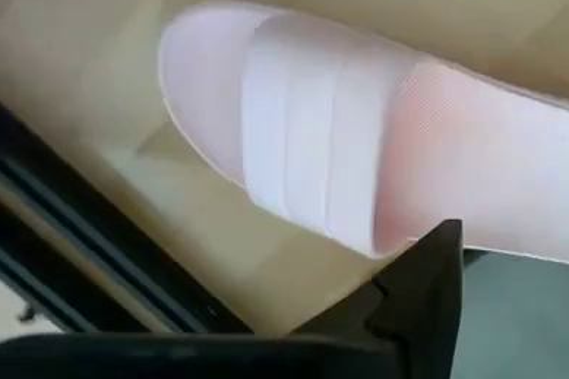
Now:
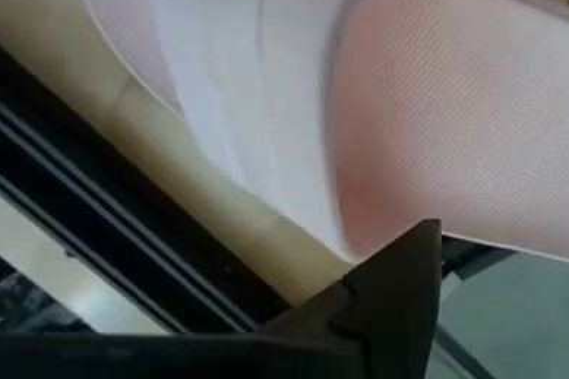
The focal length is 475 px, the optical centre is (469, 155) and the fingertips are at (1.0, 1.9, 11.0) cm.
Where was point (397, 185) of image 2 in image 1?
[403, 207]
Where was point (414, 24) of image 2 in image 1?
[421, 97]
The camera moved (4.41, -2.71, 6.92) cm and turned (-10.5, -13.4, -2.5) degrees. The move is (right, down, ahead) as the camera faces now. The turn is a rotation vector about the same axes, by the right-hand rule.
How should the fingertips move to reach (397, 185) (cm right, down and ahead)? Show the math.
In image 1: (403, 207)
Lens distortion: small
Without the rotation = (403, 207) rotated by (10.5, 13.4, 2.5) degrees = (515, 119)
Shift in x = 515 - 397 = 118 px
Pixels from centre = 515 - 469 = 46 px
Depth = (focal length * move right - pixels from centre * move ahead) / shift = (475 * 4.41 - 46 * 6.92) / 118 = (2094.75 - 318.32) / 118 = 1776.43 / 118 = 15.1 cm
Right of the camera = (x - centre x) * depth / focal length = (397 - 469) * 15.1 / 475 = -2.3 cm
Down from the camera = (y - centre y) * depth / focal length = (185 - 155) * 15.1 / 475 = 1.0 cm
From the fingertips = (right, down, depth) - fingertips = (-2.3, 1.0, 15.1) - (1.0, 1.9, 11.0) = (-3.3, -0.9, 4.1) cm
Between the fingers? no
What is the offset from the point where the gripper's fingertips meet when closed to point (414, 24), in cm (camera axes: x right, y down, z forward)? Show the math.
In image 1: (421, 97)
Lens distortion: small
Without the rotation = (421, 97) rotated by (10.5, 13.4, 2.5) degrees = (538, 5)
Shift in x = 538 - 414 = 124 px
Pixels from centre = 538 - 469 = 69 px
Depth = (focal length * move right - pixels from centre * move ahead) / shift = (475 * 4.41 - 69 * 6.92) / 124 = (2094.75 - 477.48) / 124 = 1617.27 / 124 = 13.0 cm
Right of the camera = (x - centre x) * depth / focal length = (414 - 469) * 13.0 / 475 = -1.5 cm
Down from the camera = (y - centre y) * depth / focal length = (24 - 155) * 13.0 / 475 = -3.6 cm
From the fingertips = (right, down, depth) - fingertips = (-1.5, -3.6, 13.0) - (1.0, 1.9, 11.0) = (-2.5, -5.5, 2.0) cm
Between the fingers? no
